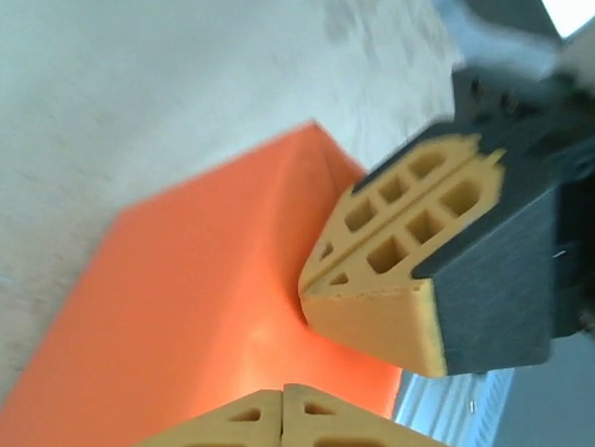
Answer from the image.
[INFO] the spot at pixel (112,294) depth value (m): 0.197
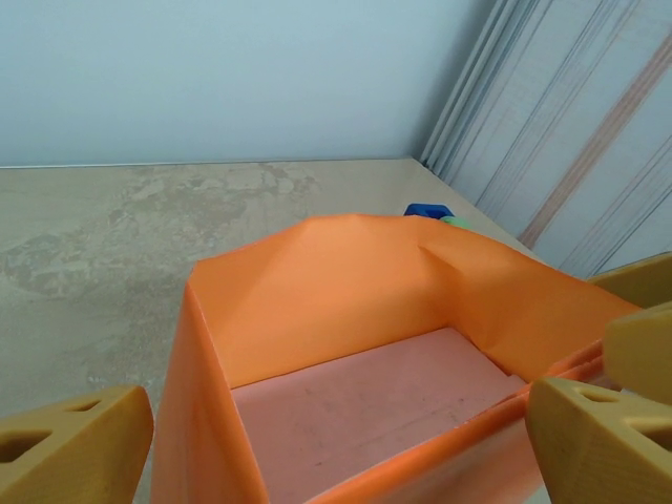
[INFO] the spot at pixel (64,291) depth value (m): 0.325
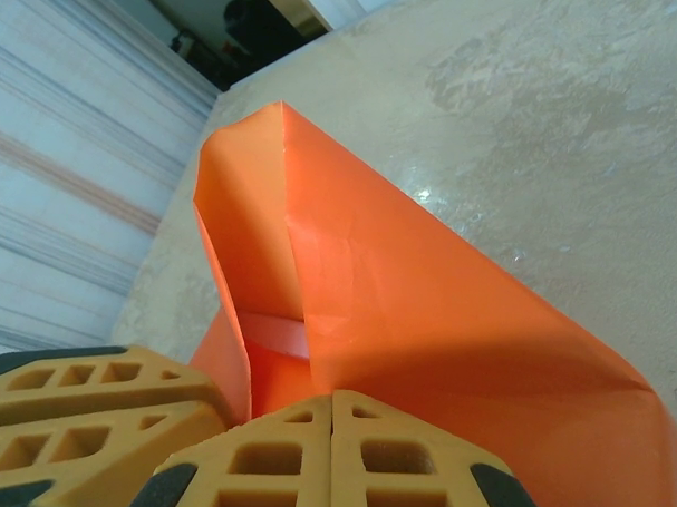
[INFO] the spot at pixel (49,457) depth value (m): 0.092
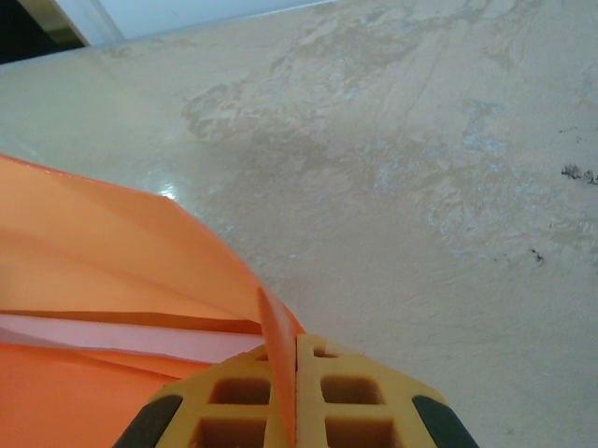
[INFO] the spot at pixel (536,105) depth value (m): 0.290
